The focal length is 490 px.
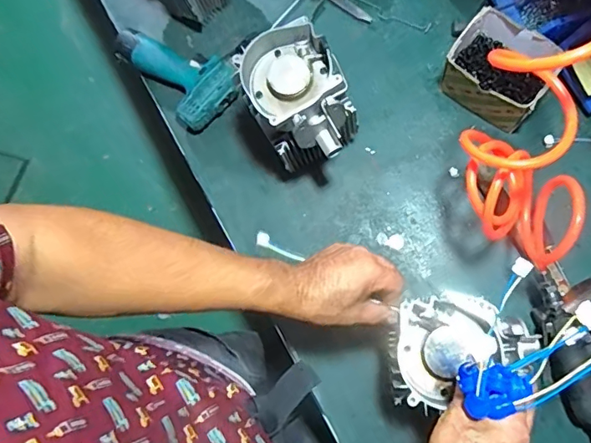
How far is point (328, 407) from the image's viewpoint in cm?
70.3

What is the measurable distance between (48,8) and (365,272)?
1.718 metres

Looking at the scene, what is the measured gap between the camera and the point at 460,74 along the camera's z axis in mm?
677

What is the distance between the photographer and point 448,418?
451mm

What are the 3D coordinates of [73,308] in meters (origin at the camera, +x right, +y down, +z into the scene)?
(-0.167, 0.065, 0.401)

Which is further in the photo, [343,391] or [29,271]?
[343,391]

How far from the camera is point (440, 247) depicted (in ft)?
2.359

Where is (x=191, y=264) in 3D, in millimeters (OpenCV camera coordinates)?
(-88, 37, 442)

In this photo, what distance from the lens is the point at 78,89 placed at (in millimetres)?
1701

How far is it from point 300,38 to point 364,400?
0.501m

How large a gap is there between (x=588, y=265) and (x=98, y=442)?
2.235 ft

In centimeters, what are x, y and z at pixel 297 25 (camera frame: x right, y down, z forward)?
(0.4, -24.2, 59.9)

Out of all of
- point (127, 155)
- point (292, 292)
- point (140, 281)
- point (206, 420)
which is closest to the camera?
point (206, 420)

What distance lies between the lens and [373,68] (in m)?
0.794

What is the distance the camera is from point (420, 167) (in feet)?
2.439

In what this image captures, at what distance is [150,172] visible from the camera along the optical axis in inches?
63.77

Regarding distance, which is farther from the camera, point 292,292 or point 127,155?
point 127,155

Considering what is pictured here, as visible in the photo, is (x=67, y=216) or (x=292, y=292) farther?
(x=292, y=292)

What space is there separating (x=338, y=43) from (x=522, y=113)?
0.331 meters

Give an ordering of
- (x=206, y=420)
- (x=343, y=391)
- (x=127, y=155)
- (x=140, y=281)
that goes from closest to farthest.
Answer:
(x=206, y=420)
(x=140, y=281)
(x=343, y=391)
(x=127, y=155)

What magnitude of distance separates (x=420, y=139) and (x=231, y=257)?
1.345 feet

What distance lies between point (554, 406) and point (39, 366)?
65.6cm

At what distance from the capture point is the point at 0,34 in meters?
1.754
